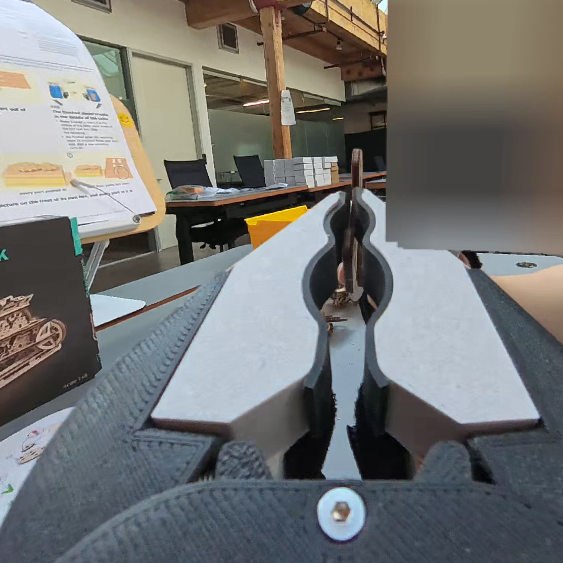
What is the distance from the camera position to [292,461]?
30.8cm

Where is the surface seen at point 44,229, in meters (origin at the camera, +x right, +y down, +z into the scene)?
(-0.211, -0.055, 0.423)

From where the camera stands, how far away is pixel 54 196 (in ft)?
1.934

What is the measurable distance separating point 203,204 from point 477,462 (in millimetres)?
2629

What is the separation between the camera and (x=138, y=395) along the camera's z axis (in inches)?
3.04

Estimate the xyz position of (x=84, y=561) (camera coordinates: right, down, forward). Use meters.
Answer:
(-0.021, 0.031, 0.056)

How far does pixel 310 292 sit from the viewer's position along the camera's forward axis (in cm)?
9.2

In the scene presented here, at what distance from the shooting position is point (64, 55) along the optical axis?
25.33 inches

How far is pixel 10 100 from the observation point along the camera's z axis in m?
0.575

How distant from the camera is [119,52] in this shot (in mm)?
4857

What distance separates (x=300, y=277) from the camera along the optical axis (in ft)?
0.313

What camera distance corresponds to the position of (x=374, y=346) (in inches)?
3.04

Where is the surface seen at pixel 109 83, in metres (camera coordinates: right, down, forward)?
(-1.883, -2.316, 4.849)

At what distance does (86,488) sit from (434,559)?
47 millimetres
